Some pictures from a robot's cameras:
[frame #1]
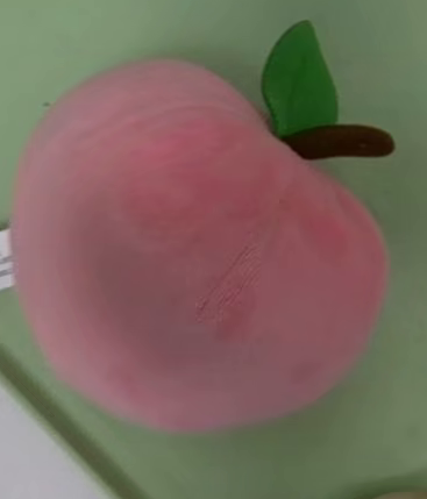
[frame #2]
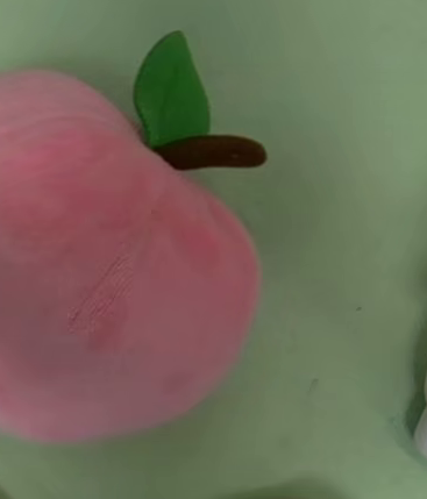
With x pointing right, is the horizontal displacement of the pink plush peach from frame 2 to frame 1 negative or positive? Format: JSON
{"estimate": "positive"}
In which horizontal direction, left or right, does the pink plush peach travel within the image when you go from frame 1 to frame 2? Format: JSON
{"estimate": "left"}
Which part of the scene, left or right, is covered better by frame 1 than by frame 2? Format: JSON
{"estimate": "left"}
